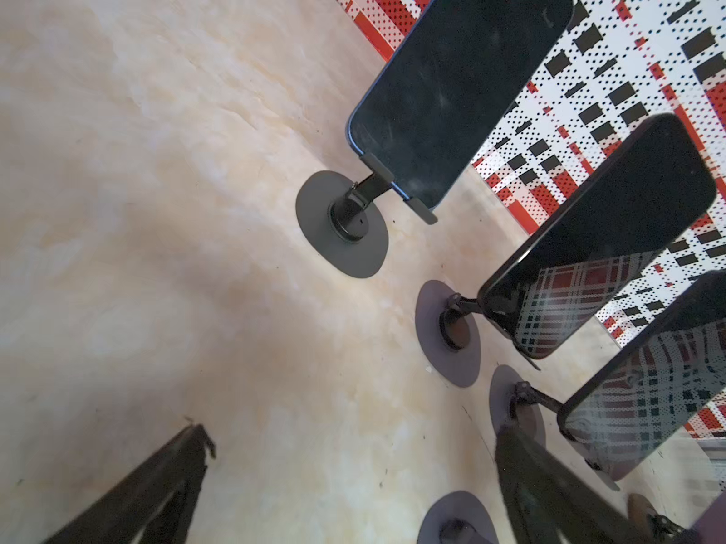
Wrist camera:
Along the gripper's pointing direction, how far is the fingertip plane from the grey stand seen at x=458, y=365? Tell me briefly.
The grey stand seen at x=458, y=365: 132mm.
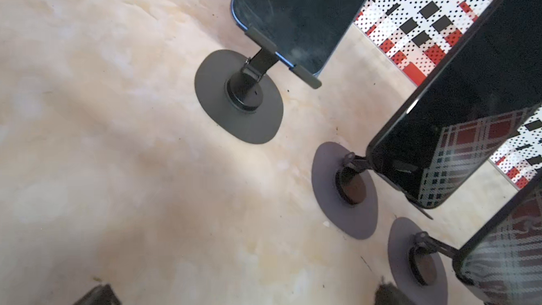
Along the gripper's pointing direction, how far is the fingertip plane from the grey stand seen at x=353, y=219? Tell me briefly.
The grey stand seen at x=353, y=219: 129mm.
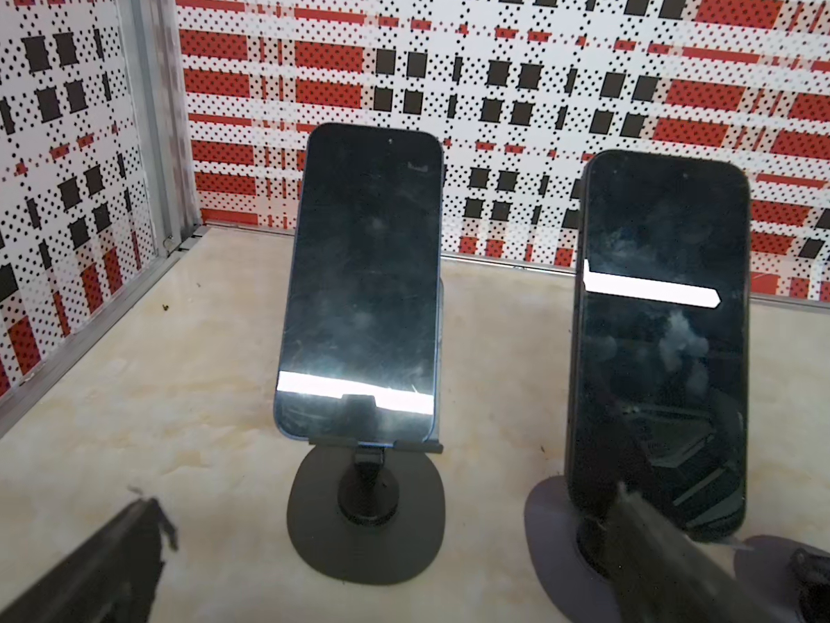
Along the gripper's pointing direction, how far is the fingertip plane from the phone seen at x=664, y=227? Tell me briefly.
The phone seen at x=664, y=227: 126mm.
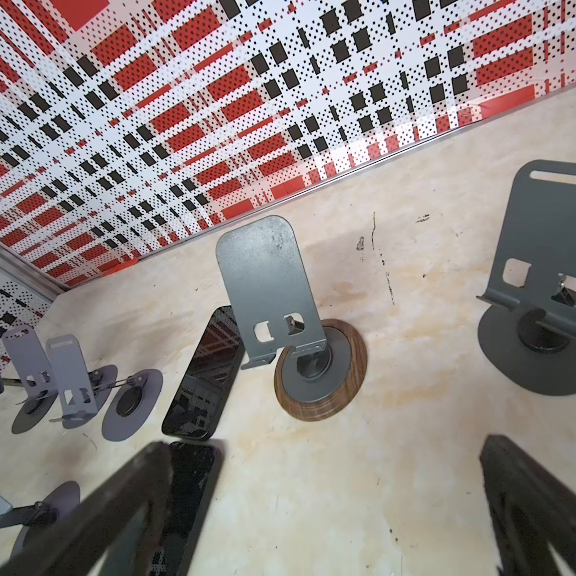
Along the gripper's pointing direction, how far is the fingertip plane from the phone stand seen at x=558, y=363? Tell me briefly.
The phone stand seen at x=558, y=363: 108mm.
